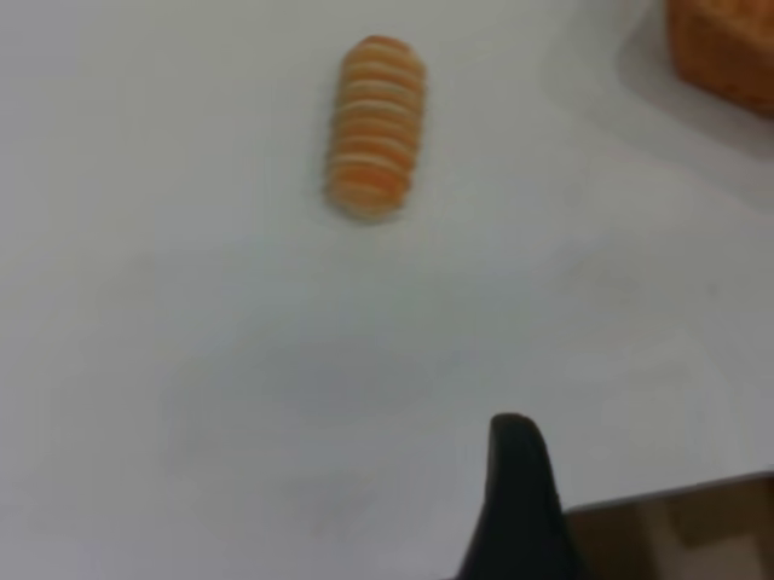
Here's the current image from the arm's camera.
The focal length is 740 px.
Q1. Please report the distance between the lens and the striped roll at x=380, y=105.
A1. 50.9 centimetres

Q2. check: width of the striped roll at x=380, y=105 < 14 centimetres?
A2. Yes

